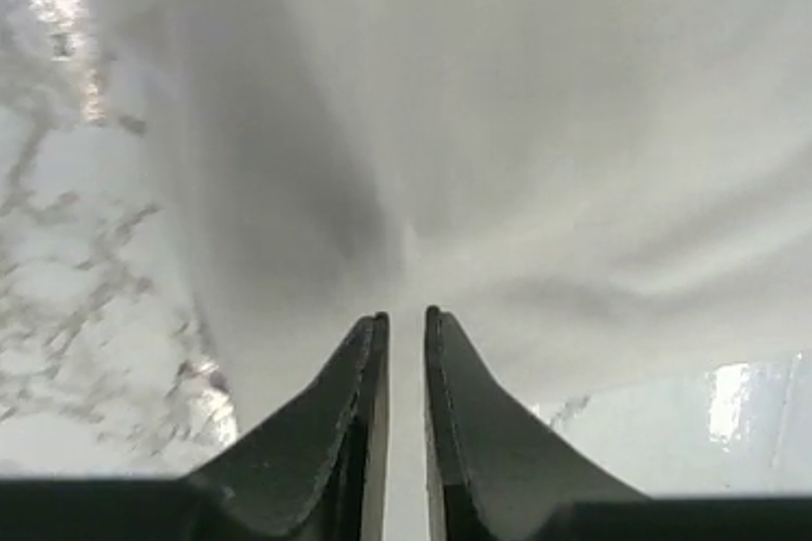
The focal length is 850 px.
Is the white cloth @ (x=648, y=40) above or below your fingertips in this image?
Above.
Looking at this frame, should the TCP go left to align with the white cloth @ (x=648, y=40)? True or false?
False.
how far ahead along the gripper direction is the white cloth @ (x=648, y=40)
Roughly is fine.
About 2 in.
